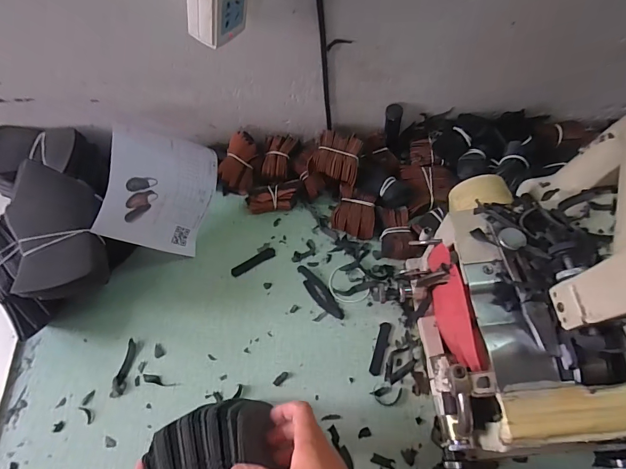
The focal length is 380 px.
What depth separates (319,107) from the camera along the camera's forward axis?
20.73 inches

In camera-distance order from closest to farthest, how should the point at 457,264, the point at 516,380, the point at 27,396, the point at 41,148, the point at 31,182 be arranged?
1. the point at 516,380
2. the point at 457,264
3. the point at 31,182
4. the point at 27,396
5. the point at 41,148

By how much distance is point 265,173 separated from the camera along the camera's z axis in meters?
0.54

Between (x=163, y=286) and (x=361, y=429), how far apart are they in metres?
0.31

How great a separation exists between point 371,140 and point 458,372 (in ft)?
1.16

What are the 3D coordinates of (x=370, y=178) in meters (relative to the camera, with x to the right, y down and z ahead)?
(0.080, -0.078, 0.529)

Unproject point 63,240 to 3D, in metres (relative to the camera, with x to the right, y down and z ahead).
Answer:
(-0.272, 0.006, 0.410)

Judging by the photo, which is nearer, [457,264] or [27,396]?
[457,264]

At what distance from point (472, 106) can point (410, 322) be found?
0.32m

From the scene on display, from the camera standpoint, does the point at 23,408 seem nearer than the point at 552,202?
No

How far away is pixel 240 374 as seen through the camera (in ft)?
1.52

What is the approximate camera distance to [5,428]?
44.3 centimetres

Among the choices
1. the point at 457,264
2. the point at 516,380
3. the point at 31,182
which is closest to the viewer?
the point at 516,380

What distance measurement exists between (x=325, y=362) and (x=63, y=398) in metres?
0.32

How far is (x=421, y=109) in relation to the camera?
1.779 feet

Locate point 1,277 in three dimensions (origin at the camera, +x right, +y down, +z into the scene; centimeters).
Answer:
(-37.0, 5.2, 44.7)

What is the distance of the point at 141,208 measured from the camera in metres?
0.46

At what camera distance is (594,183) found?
38.1cm

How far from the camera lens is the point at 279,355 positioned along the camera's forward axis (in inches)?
18.62

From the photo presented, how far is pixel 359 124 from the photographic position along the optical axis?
579 millimetres

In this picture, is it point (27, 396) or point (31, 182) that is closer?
point (31, 182)

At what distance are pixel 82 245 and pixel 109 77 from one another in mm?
216

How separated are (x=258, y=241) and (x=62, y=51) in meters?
0.32
